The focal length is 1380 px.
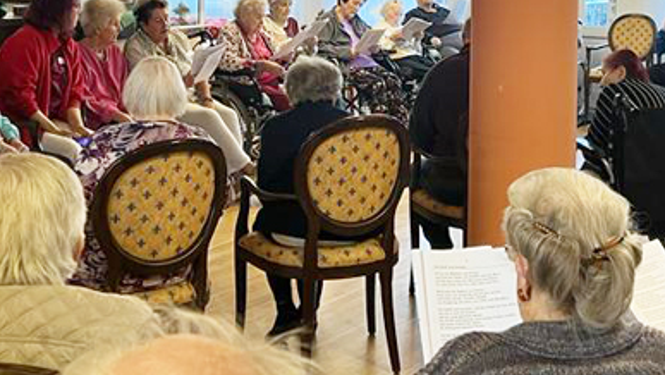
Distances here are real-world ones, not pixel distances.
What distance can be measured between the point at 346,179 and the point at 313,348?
0.71 m

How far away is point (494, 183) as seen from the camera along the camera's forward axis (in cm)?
490

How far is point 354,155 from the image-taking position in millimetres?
4562

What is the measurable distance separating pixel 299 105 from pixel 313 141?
1.35ft

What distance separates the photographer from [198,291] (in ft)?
14.6

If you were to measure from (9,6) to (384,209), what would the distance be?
358cm

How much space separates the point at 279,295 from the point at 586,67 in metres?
6.59

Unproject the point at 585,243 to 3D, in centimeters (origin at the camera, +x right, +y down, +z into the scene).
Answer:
(41, 9, 220)

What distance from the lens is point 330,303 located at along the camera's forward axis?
554 cm

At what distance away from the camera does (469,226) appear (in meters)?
5.02

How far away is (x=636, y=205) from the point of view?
17.3 feet

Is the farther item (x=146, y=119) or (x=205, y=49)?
(x=205, y=49)

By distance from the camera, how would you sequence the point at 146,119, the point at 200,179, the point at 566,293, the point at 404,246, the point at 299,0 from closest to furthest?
the point at 566,293
the point at 200,179
the point at 146,119
the point at 404,246
the point at 299,0

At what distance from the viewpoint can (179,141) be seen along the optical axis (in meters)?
4.14

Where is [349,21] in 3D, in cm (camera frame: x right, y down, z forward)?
(14, -134, 1108)

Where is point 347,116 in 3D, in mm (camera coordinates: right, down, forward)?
(53, -242, 4678)

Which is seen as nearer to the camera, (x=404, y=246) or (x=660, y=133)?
(x=660, y=133)

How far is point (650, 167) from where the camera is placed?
5267mm

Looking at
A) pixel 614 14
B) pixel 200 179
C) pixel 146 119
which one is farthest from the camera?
pixel 614 14

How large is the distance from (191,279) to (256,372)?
11.3 feet

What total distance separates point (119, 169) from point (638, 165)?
218cm

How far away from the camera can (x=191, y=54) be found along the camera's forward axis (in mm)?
7738
